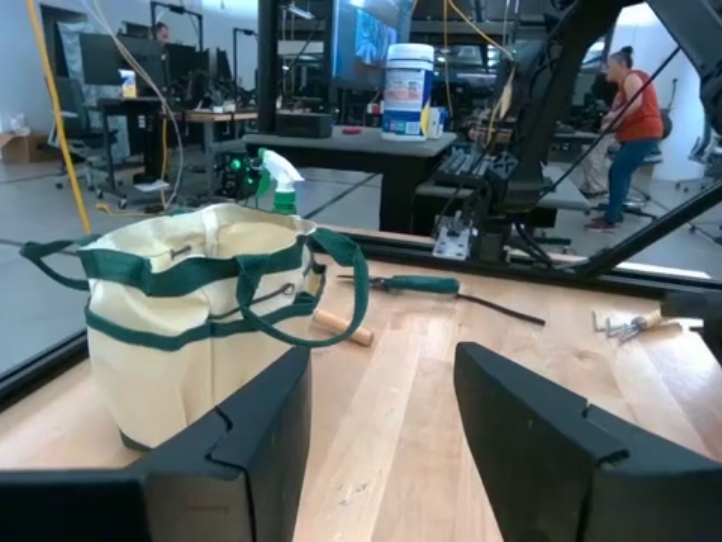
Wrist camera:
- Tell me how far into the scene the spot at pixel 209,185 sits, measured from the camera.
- I'd estimate 460.8 cm.
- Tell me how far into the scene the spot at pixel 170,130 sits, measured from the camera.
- I'd estimate 451.2 cm.
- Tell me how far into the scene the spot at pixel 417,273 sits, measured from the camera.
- I'd estimate 72.1 cm.
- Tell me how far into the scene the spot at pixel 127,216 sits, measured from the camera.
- I'd estimate 385.0 cm.
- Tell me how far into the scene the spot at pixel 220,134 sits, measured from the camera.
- I'd estimate 492.8 cm.
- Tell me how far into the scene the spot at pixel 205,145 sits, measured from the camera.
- I'd estimate 469.4 cm.
